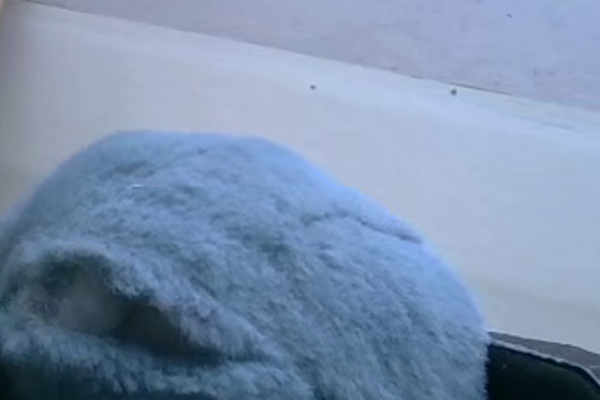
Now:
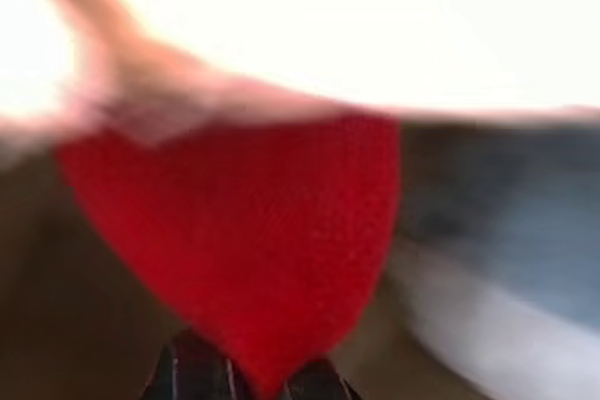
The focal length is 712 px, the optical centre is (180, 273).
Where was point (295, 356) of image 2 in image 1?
moved
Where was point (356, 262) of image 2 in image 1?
moved
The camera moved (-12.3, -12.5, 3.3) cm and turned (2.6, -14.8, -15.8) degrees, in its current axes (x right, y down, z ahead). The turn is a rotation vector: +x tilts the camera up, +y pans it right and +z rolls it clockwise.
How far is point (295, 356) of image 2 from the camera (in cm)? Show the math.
Same point in image 1: it moved, so can't triangulate
Estimated depth ≈ 8.0 cm
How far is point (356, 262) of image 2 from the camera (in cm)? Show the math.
Same point in image 1: it moved, so can't triangulate
Estimated depth ≈ 8.2 cm
